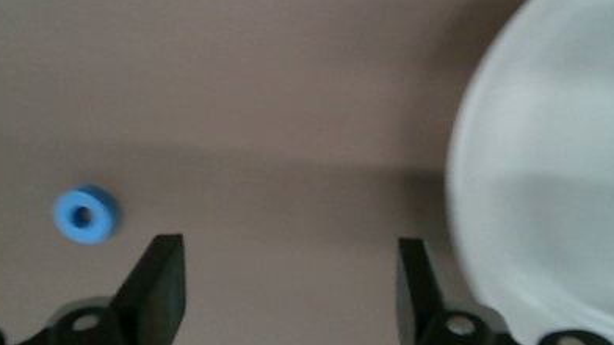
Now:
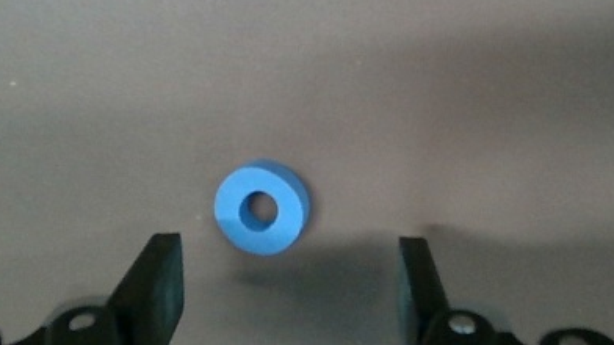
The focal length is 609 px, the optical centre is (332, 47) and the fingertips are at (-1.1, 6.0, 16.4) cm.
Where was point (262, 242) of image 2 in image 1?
[83, 236]
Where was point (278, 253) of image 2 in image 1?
[98, 243]
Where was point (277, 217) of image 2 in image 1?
[94, 221]
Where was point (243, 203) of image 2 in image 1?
[73, 210]
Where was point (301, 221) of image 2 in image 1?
[111, 223]
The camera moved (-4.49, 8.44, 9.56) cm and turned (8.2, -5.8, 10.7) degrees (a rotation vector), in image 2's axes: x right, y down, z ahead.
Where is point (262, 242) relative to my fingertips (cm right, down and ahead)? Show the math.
Same point in image 1: (83, 236)
Lens distortion: small
Corrected for the turn = (83, 236) rotated by (-8.2, 5.8, -10.7) degrees = (187, 368)
Parallax in y = 368 - 242 = 126 px
Pixels from centre = 368 - 47 = 321 px
Depth = (focal length * move down - pixels from centre * move ahead) / parallax = (609 * 8.44 - 321 * 9.56) / 126 = (5139.96 - 3068.76) / 126 = 2071.2 / 126 = 16.4 cm
Right of the camera = (x - centre x) * depth / focal length = (262 - 332) * 16.4 / 609 = -1.9 cm
Down from the camera = (y - centre y) * depth / focal length = (242 - 47) * 16.4 / 609 = 5.3 cm
From the fingertips = (right, down, depth) - fingertips = (-1.9, 5.3, 16.4) - (-1.1, 6.0, 16.4) = (-0.8, -0.7, 0.0) cm
Would the fingertips close on that exact spot? yes
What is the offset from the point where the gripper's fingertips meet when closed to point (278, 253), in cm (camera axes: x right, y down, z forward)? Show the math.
Same point in image 1: (98, 243)
Lens distortion: small
Corrected for the turn = (98, 243) rotated by (-8.2, 5.8, -10.7) degrees = (203, 373)
Parallax in y = 373 - 253 = 120 px
Pixels from centre = 373 - 47 = 326 px
Depth = (focal length * move down - pixels from centre * move ahead) / parallax = (609 * 8.44 - 326 * 9.56) / 120 = (5139.96 - 3116.56) / 120 = 2023.4 / 120 = 16.9 cm
Right of the camera = (x - centre x) * depth / focal length = (278 - 332) * 16.9 / 609 = -1.5 cm
Down from the camera = (y - centre y) * depth / focal length = (253 - 47) * 16.9 / 609 = 5.7 cm
From the fingertips = (right, down, depth) - fingertips = (-1.5, 5.7, 16.9) - (-1.1, 6.0, 16.4) = (-0.4, -0.3, 0.5) cm
Would the fingertips close on that exact spot? yes
